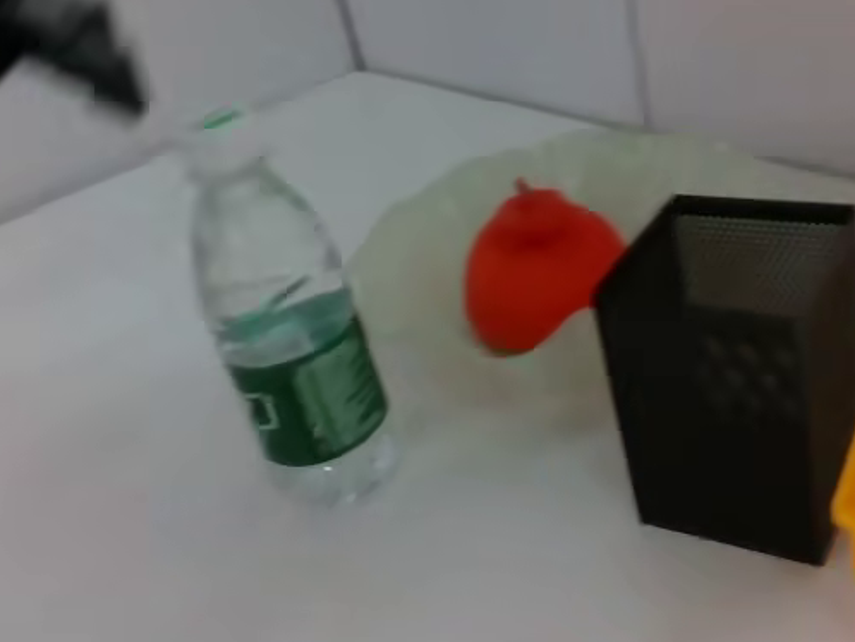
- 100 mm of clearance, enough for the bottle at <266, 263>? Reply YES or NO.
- YES
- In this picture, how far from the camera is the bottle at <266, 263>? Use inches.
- about 16.2 in
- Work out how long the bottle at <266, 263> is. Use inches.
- about 7.0 in
